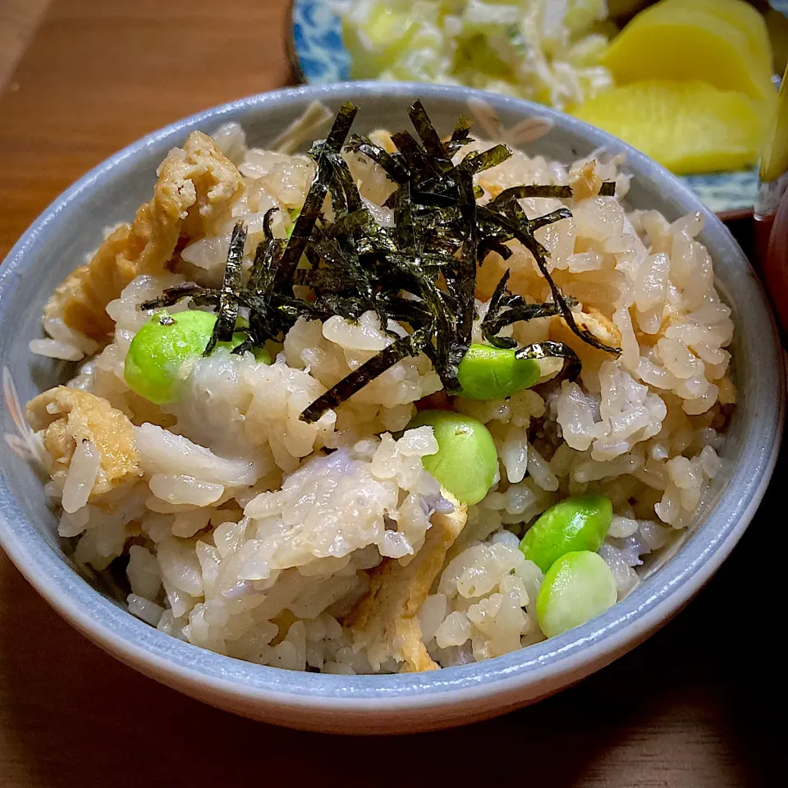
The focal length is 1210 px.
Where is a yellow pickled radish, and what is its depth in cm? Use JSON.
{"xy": [681, 124], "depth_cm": 25.9}
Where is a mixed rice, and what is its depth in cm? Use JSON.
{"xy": [357, 473], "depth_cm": 16.7}
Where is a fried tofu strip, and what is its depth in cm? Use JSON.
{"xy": [150, 235], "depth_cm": 18.8}
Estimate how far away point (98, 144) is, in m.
0.284
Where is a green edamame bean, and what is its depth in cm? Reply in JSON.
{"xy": [171, 352], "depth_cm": 17.4}
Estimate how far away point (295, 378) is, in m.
0.172
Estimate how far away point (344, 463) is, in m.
0.170
